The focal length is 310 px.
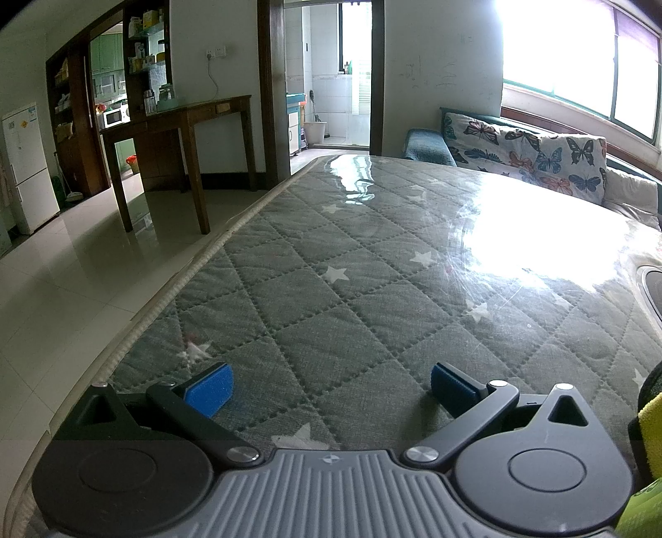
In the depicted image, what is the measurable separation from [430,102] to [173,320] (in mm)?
1989

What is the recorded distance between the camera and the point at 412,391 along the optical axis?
149 mm

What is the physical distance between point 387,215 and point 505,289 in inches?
5.91

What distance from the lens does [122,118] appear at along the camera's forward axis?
9.660 feet

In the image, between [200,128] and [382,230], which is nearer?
[382,230]

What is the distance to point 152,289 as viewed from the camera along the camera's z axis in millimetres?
1335

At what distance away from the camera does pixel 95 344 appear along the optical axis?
1045mm

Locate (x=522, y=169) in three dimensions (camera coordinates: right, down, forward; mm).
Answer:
(1088, -697, 1431)

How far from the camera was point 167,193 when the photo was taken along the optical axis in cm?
241.6

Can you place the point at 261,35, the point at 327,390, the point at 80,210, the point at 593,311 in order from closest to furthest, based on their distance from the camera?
the point at 327,390
the point at 593,311
the point at 261,35
the point at 80,210

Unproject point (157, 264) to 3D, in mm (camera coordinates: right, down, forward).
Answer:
(-976, -150, 1509)

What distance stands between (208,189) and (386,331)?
8.291 feet

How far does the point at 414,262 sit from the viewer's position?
244 mm

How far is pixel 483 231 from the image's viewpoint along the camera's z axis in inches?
11.59

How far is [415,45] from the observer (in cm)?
140.0

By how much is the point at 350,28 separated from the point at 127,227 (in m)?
3.362

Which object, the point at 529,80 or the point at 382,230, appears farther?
the point at 529,80

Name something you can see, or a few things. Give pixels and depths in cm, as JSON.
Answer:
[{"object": "grey quilted star-pattern table cover", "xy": [352, 265], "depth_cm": 24.0}]
